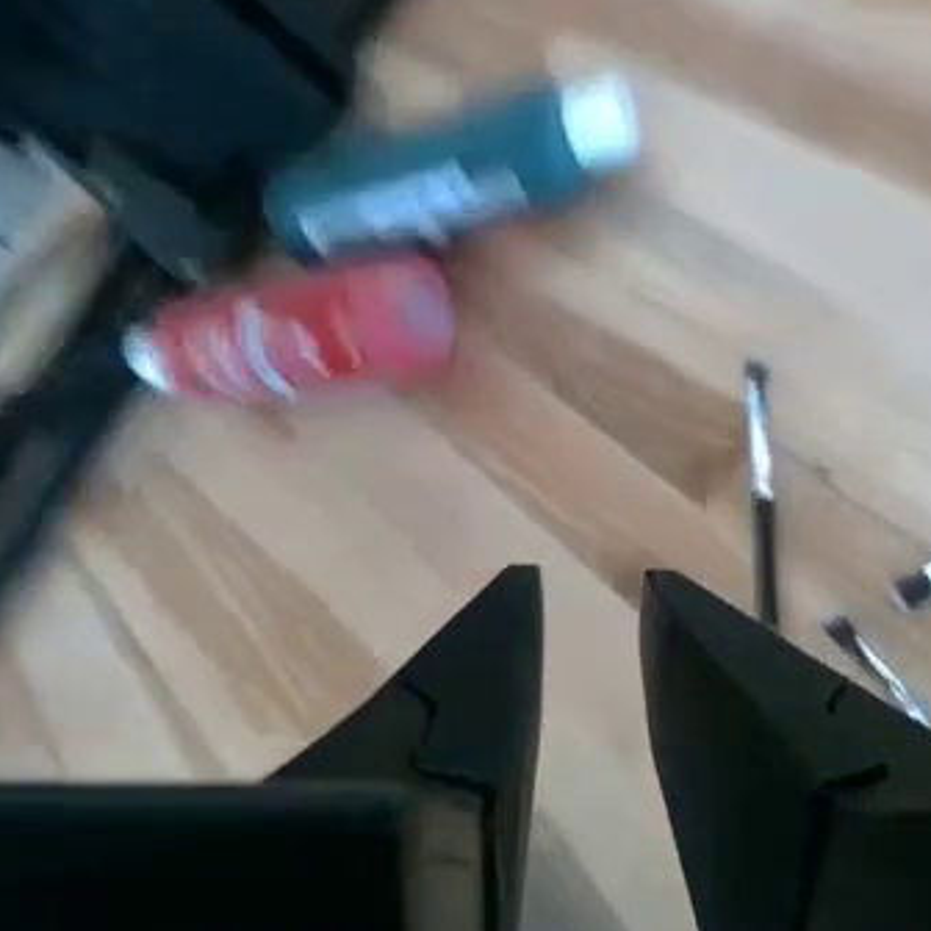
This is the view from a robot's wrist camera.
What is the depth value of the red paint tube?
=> 14.8 in
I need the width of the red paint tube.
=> 2.0 in
